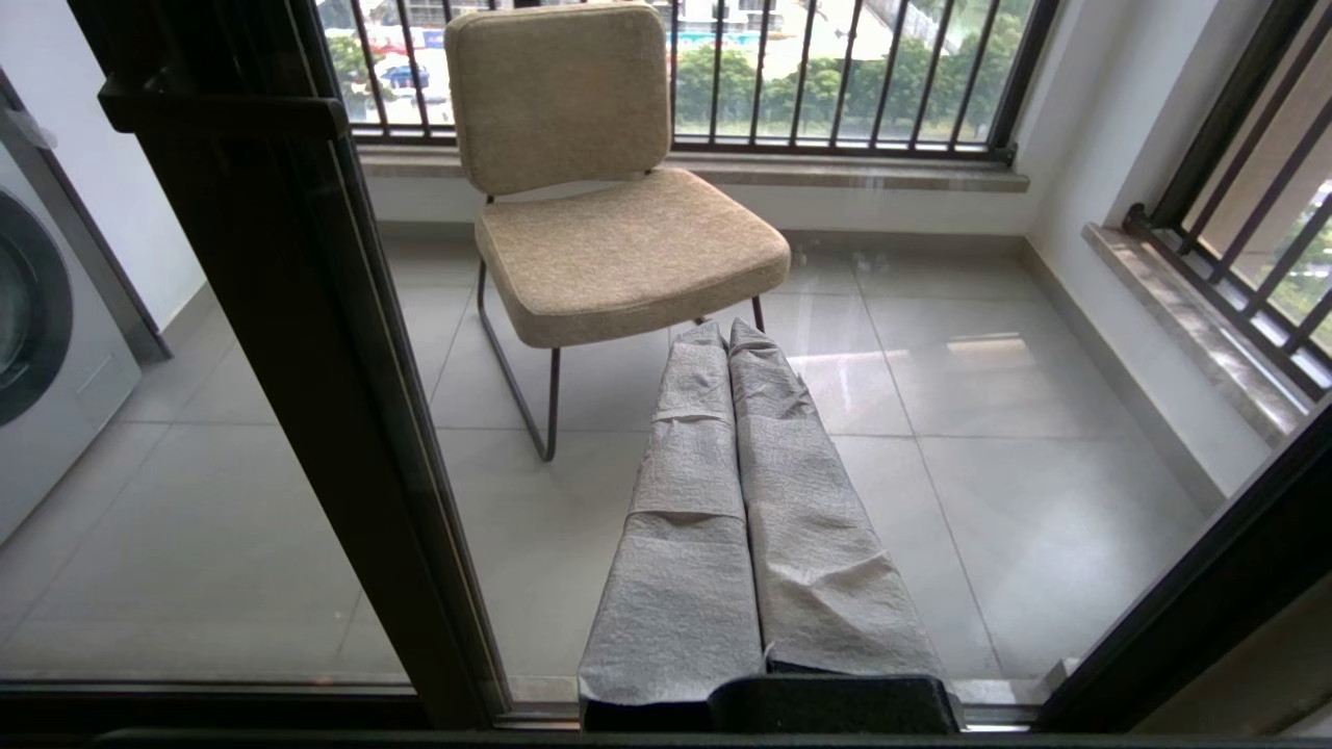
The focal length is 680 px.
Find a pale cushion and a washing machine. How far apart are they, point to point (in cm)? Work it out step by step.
Pale cushion: pixel (626, 258), depth ≈ 139.6 cm
Washing machine: pixel (67, 362), depth ≈ 137.7 cm
Gap across the image ≈ 117.5 cm
Depth gap = 139.6 - 137.7 = 1.9 cm
Total distance = √(gap across the image² + depth gap²) = √(117.5² + 1.9²) = 117.5 cm
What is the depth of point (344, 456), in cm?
56.8
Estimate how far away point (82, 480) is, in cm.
141.6
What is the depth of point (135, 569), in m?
1.26
